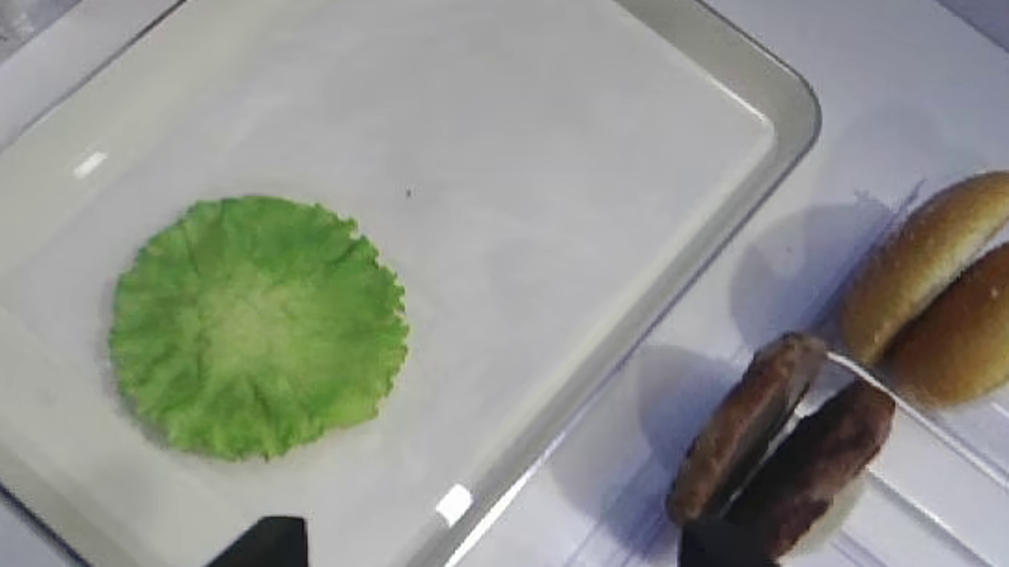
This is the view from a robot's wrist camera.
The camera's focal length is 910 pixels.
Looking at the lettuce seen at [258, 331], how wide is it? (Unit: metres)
0.115 m
